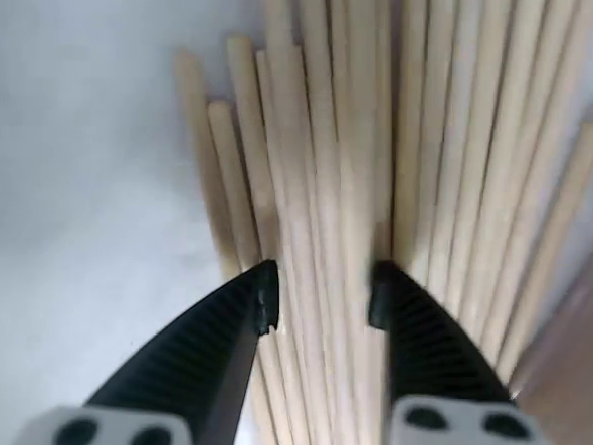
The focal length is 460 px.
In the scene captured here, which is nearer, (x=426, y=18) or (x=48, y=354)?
(x=426, y=18)

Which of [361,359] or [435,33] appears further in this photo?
[361,359]

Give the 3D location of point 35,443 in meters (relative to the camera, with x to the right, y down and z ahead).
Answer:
(-0.040, 0.034, 0.071)

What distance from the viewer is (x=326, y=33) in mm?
106

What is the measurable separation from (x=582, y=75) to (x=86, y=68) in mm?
127

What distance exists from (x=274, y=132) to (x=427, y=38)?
4.3 cm

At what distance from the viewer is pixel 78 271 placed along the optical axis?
0.140m

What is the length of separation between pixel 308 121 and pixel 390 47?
2.6cm

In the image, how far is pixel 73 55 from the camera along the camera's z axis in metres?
0.113

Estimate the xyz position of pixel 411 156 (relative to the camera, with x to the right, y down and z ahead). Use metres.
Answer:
(0.030, -0.017, 0.119)

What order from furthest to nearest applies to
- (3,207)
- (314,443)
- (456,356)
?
(314,443)
(3,207)
(456,356)

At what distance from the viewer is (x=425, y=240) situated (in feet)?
0.434

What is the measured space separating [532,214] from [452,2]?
64 millimetres

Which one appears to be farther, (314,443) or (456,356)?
(314,443)

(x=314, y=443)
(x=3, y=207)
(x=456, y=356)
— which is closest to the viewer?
(x=456, y=356)

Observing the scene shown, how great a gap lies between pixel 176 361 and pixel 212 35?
77mm

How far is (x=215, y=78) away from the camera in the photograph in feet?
0.381

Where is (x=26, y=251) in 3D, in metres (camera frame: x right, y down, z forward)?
(-0.080, 0.009, 0.137)

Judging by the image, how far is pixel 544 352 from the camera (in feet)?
0.511

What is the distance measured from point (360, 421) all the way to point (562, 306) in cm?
8.0

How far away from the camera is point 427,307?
0.365 feet

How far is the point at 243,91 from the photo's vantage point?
11.5 centimetres

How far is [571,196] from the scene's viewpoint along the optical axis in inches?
5.12
